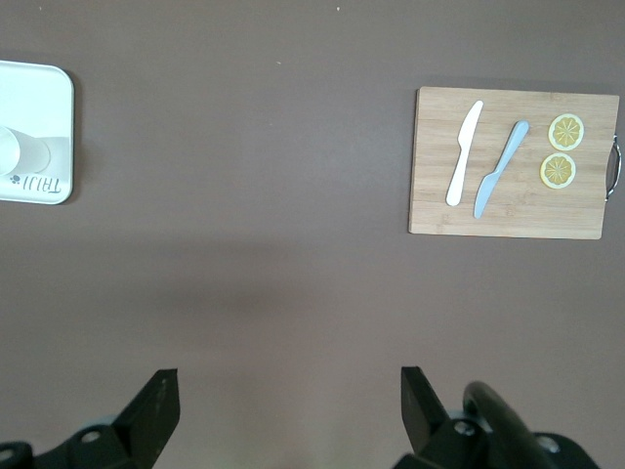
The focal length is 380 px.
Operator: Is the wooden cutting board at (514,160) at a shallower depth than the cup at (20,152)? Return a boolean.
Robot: false
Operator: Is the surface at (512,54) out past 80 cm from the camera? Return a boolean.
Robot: false
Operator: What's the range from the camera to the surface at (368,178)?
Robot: Depth: 63.4 cm.
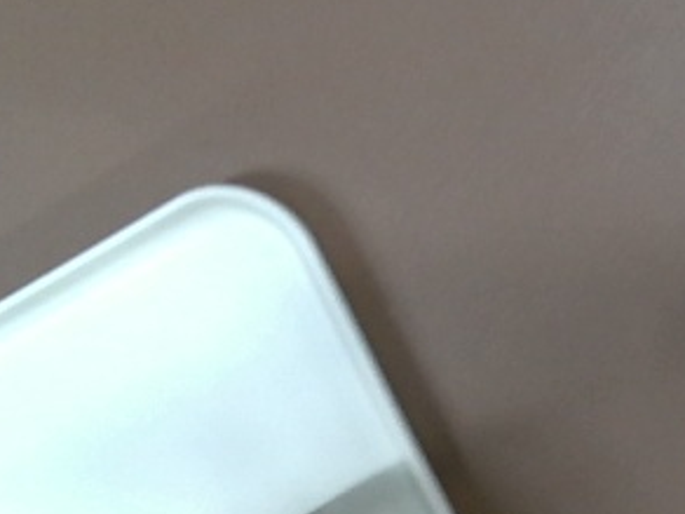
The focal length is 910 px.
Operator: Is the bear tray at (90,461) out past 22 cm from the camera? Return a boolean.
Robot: true
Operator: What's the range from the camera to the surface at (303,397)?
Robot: Depth: 29.7 cm.
